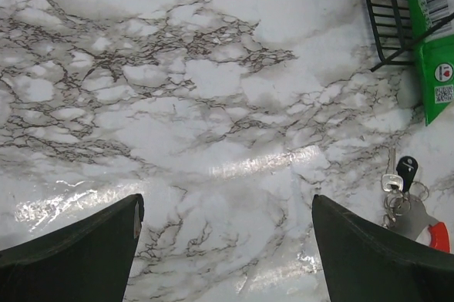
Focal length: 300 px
For alignment with the bright red curved handle near (440, 237), would you move the gripper left or right?

right

Along the approach vector, what's the offset from the TCP to the bright red curved handle near (440, 237) (mm)?

76 millimeters

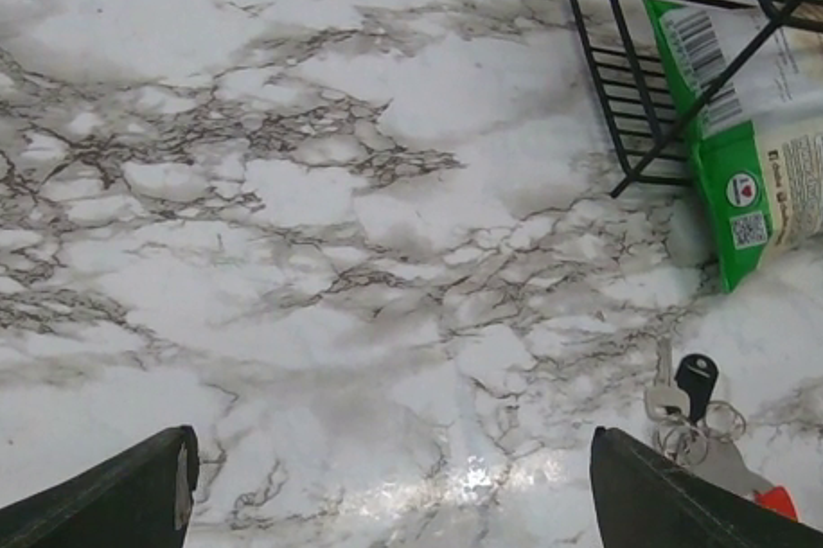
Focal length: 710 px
For alignment with the dark key near (698, 372), would you move the gripper left or right?

right

Along the approach vector, what's the offset from the TCP to the dark key near (698, 372) (mm)?

173 millimeters

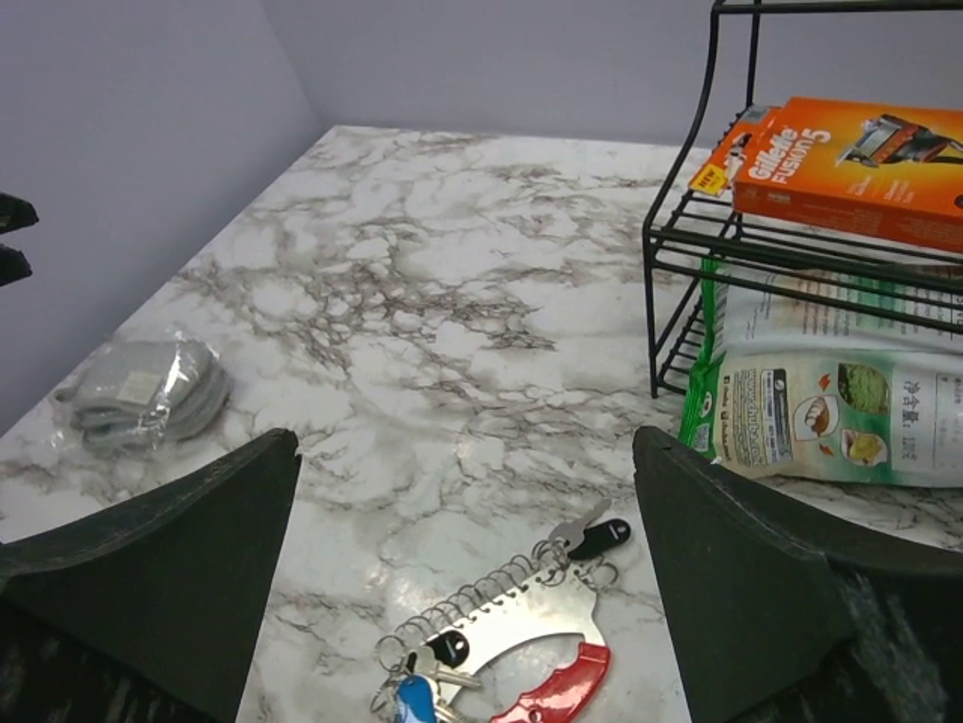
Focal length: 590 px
For alignment with the green printed packet near (807, 390), would you move the gripper left or right?

right

Along the approach vector, what's the offset from the TCP to the green printed packet near (807, 390) (mm)?

133 millimeters

